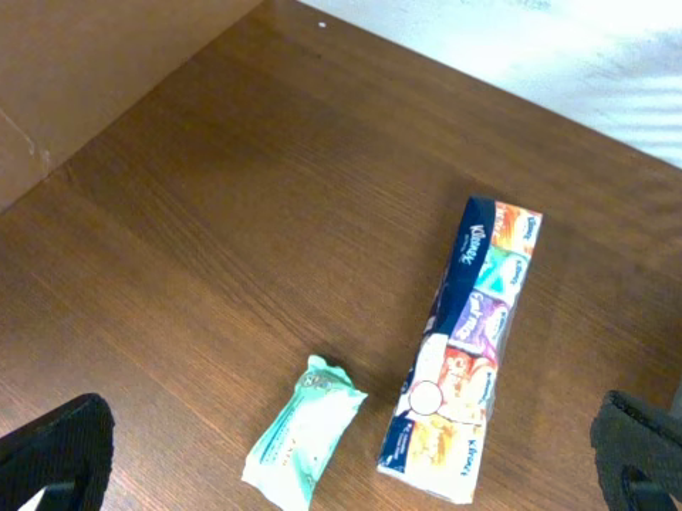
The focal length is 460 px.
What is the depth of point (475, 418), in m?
0.357
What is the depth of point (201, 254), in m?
0.498
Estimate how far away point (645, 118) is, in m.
0.521
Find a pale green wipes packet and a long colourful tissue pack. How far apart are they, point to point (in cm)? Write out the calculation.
Pale green wipes packet: at (291, 452), depth ≈ 37.2 cm
Long colourful tissue pack: at (444, 410), depth ≈ 36.0 cm
Difference across the image ≈ 12.7 cm
Depth difference = 37.2 - 36.0 = 1.2 cm
Straight-line distance = √(difference across the image² + depth difference²) = √(12.7² + 1.2²) = 12.8 cm
